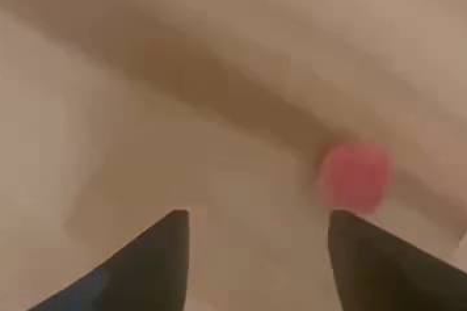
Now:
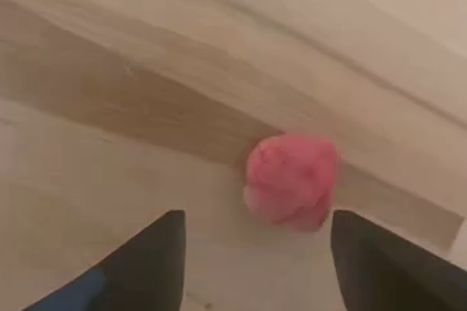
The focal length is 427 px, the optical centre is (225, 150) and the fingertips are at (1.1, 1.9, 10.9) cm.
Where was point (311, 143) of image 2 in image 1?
[370, 154]
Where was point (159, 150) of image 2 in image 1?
[255, 141]
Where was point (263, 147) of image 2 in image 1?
[332, 155]
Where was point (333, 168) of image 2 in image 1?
[386, 173]
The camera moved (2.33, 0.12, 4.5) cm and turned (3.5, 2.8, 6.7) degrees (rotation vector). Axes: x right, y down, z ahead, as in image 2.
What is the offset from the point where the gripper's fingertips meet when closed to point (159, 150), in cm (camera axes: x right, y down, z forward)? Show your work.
In image 1: (255, 141)
Lens distortion: small
With the camera's turn undone = (255, 141) rotated by (-3.5, -2.8, -6.7) degrees = (234, 165)
Shift in x = 234 - 159 = 75 px
Pixels from centre = 234 - 225 = 9 px
Depth = (focal length × move right - pixels from centre × move ahead) / shift = (427 × 2.33 - 9 × 4.5) / 75 = (994.91 - 40.5) / 75 = 954.41 / 75 = 12.7 cm
Right of the camera = (x - centre x) × depth / focal length = (159 - 225) × 12.7 / 427 = -2.0 cm
Down from the camera = (y - centre y) × depth / focal length = (150 - 150) × 12.7 / 427 = 0.0 cm
Offset = (right, down, depth) - fingertips = (-2.0, 0.0, 12.7) - (1.1, 1.9, 10.9) = (-3.1, -1.9, 1.8) cm
If I closed now, would that point be between the fingertips? no
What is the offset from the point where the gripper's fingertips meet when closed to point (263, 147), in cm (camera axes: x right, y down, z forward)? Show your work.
In image 1: (332, 155)
Lens distortion: small
With the camera's turn undone = (332, 155) rotated by (-3.5, -2.8, -6.7) degrees = (312, 170)
Shift in x = 312 - 263 = 49 px
Pixels from centre = 312 - 225 = 87 px
Depth = (focal length × move right - pixels from centre × move ahead) / shift = (427 × 2.33 - 87 × 4.5) / 49 = (994.91 - 391.5) / 49 = 603.41 / 49 = 12.3 cm
Right of the camera = (x - centre x) × depth / focal length = (263 - 225) × 12.3 / 427 = 1.1 cm
Down from the camera = (y - centre y) × depth / focal length = (147 - 150) × 12.3 / 427 = -0.1 cm
Offset = (right, down, depth) - fingertips = (1.1, -0.1, 12.3) - (1.1, 1.9, 10.9) = (0.0, -2.0, 1.4) cm
If I closed now, would that point be between the fingertips? no
